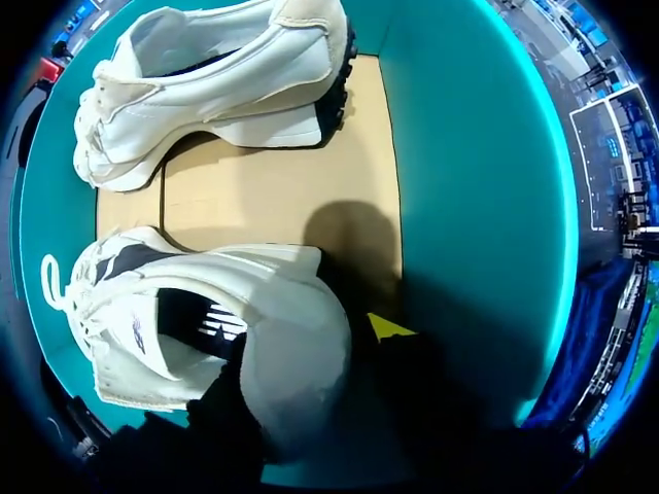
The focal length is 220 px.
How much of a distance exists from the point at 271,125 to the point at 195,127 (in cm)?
5.9

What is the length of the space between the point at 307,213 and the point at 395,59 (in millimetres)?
143

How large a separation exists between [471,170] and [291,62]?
9.4 cm

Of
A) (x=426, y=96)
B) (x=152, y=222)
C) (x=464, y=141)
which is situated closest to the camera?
(x=464, y=141)

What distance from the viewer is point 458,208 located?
0.09 m

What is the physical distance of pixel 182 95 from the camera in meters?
0.07

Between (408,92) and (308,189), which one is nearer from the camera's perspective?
(408,92)

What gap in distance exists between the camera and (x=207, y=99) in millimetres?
79

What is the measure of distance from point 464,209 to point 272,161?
138mm

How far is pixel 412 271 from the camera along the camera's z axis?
0.14 metres

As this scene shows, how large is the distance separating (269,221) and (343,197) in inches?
2.30

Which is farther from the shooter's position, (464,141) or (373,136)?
(373,136)

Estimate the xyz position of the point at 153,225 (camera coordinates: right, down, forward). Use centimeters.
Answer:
(-16.9, -1.0, 15.3)

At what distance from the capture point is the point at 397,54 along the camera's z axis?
4.55 inches

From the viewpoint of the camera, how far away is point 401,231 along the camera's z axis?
16.4 centimetres

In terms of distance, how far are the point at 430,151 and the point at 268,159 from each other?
118 mm

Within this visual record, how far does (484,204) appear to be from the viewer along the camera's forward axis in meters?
0.07

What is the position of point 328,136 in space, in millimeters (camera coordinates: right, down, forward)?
(-4, -78, 157)

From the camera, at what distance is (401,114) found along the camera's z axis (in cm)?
13.7

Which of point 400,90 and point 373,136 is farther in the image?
point 373,136

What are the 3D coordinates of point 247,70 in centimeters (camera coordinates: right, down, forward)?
(-3.9, -7.5, 7.2)

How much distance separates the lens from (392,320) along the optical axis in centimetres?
16.2

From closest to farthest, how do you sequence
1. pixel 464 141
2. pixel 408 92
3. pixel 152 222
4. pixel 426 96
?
pixel 464 141 < pixel 426 96 < pixel 408 92 < pixel 152 222
